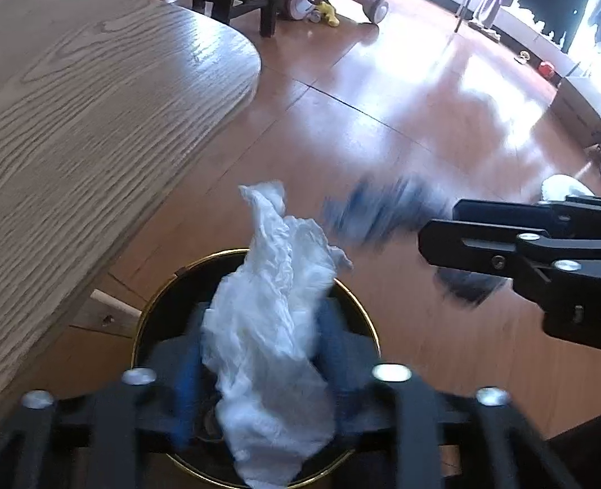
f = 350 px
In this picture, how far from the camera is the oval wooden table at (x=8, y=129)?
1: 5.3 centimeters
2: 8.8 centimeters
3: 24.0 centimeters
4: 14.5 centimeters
4: 14.5 centimeters
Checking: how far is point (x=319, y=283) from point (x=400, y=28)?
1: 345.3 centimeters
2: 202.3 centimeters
2: 202.3 centimeters
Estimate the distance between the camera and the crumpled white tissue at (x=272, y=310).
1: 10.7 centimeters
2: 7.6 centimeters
1: 10.7 centimeters
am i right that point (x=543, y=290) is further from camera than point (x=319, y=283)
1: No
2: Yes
1: No
